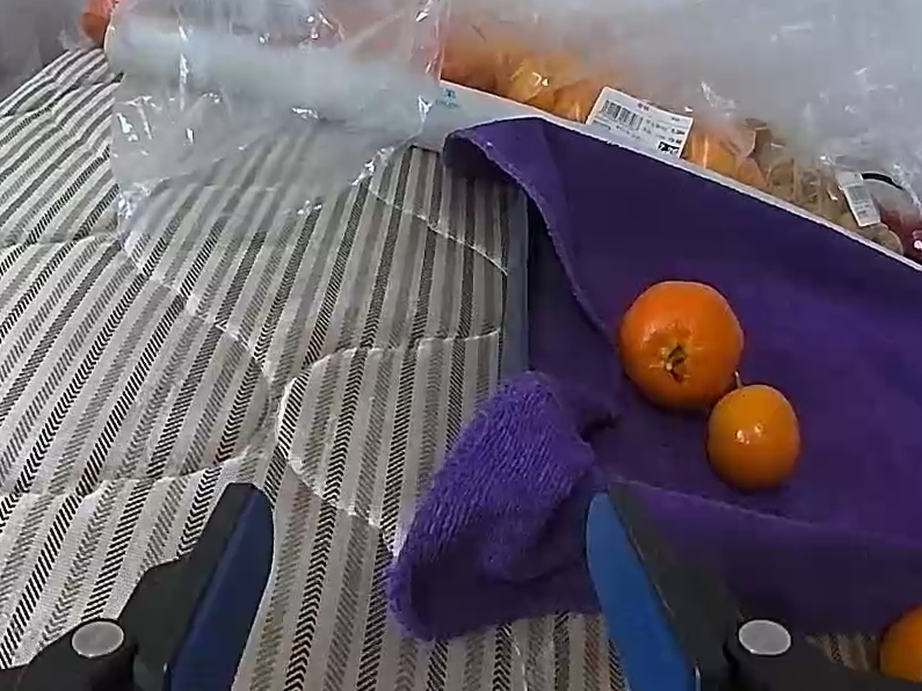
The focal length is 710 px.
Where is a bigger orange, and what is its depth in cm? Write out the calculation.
Location: (683, 342)
Opposite edges: (662, 406), (697, 282)
Size in pixels = sqrt((697 - 662)^2 + (406 - 282)^2) = 129 px
Actual size: about 4.2 cm
Distance = focal length * actual size / size in pixels = 710 * 4.2 / 129 = 23.1 cm
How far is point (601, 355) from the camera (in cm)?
24.0
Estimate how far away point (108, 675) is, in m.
0.067
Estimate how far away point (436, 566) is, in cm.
14.9
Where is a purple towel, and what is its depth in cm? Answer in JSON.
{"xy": [895, 515], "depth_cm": 22.0}
